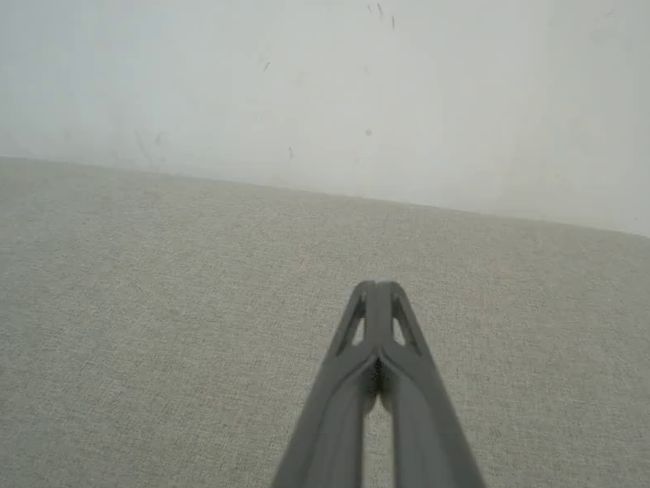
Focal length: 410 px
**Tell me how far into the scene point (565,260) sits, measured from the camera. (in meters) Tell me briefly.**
Looks like 0.398m.

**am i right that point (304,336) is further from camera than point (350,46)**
No.

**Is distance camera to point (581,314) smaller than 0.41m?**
Yes.

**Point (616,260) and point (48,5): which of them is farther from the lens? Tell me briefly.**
Point (48,5) is farther.

